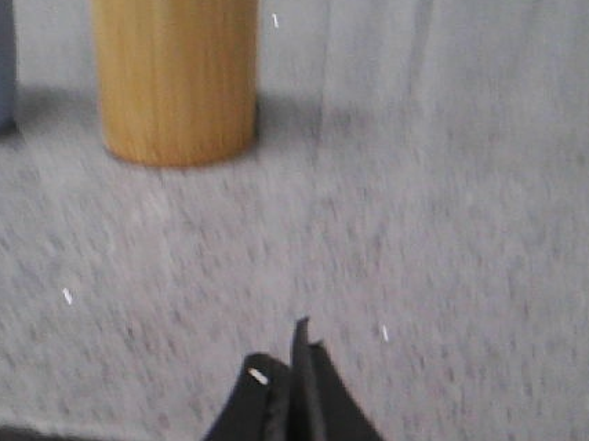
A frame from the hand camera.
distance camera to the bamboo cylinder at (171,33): 29.2cm
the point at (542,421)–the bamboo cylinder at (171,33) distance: 20.8cm
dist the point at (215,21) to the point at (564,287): 18.1cm
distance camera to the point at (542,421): 20.8cm
